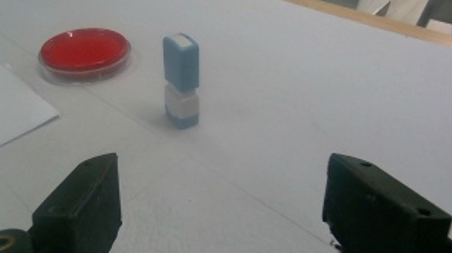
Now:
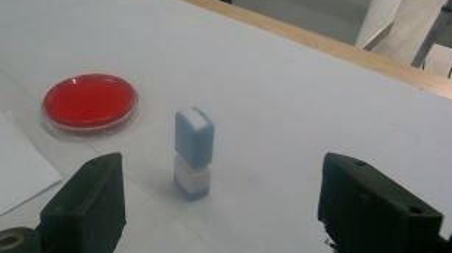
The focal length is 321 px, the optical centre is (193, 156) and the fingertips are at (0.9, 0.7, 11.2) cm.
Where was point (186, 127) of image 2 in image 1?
[173, 48]
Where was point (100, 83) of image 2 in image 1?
[95, 35]
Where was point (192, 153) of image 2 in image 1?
[179, 75]
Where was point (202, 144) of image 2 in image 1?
[188, 64]
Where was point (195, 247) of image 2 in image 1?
[185, 164]
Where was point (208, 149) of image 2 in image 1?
[194, 70]
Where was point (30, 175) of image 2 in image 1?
[28, 114]
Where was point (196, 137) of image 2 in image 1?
[182, 56]
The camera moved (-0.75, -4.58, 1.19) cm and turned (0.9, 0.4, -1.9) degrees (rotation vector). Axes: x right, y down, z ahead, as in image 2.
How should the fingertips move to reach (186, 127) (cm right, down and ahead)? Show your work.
In image 1: (173, 48)
Lens distortion: small
Corrected for the turn = (173, 48) rotated by (-0.9, -0.4, 1.9) degrees = (174, 53)
Disparity in y = 53 − 127 = -74 px
Pixels from centre = 53 − 156 = -103 px
Depth = (focal length × move down − pixels from centre × move ahead) ÷ disparity = (321 × (-4.58) − (-103) × 1.19) ÷ (-74) = (-1470.18 − (-122.57)) ÷ (-74) = -1347.61 ÷ (-74) = 18.2 cm
Right of the camera = (x − centre x) × depth ÷ focal length = (186 − 193) × 18.2 ÷ 321 = -0.4 cm
Down from the camera = (y − centre y) × depth ÷ focal length = (127 − 156) × 18.2 ÷ 321 = -1.6 cm
From the fingertips = (right, down, depth) − fingertips = (-0.4, -1.6, 18.2) − (0.9, 0.7, 11.2) = (-1.3, -2.3, 7.0) cm
Would the fingertips close on that exact spot? no
